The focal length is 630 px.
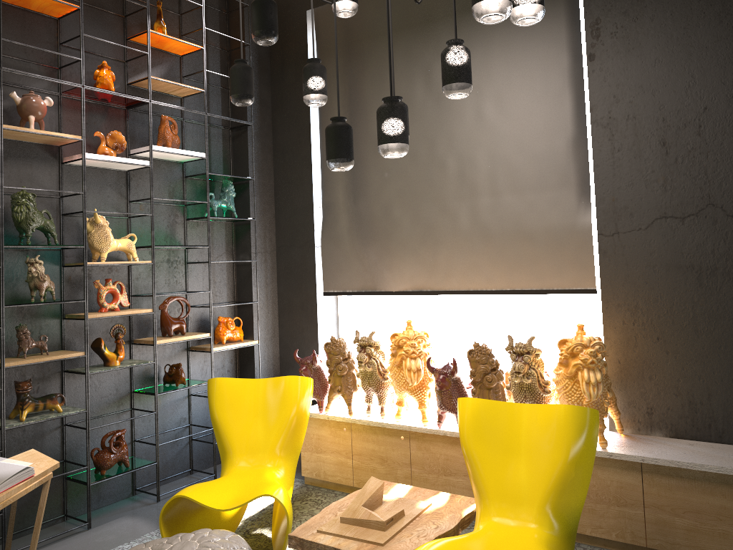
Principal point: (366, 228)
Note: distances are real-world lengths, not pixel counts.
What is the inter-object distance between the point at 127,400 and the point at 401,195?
8.01ft

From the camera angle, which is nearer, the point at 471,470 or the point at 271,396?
the point at 471,470

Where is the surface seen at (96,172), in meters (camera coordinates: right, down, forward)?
(-1.85, -0.38, 4.34)

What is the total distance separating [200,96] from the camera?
514cm

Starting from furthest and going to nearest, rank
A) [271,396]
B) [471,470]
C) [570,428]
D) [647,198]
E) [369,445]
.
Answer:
[369,445] → [271,396] → [647,198] → [471,470] → [570,428]

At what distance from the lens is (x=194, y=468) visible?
485 cm

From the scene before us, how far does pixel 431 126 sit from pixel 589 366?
6.94ft

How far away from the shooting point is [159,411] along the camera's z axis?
4627 millimetres

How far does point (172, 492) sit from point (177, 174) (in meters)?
2.32

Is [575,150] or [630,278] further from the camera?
[575,150]

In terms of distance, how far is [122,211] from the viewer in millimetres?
4486

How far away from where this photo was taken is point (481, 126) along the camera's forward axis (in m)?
4.41

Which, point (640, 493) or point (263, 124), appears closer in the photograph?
point (640, 493)

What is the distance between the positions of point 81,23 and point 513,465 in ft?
11.9

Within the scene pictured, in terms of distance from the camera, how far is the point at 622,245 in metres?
3.64

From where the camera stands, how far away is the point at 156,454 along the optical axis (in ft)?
14.0

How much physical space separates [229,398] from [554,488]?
196 cm

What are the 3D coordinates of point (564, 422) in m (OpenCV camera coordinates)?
(0.86, 0.84, 2.75)

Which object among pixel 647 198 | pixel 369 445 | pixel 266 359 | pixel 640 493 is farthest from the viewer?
pixel 266 359

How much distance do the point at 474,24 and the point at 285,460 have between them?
3.15 m

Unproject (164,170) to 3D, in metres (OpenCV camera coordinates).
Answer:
(-1.53, -0.45, 4.80)

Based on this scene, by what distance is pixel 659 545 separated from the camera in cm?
314

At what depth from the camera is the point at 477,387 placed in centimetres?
366
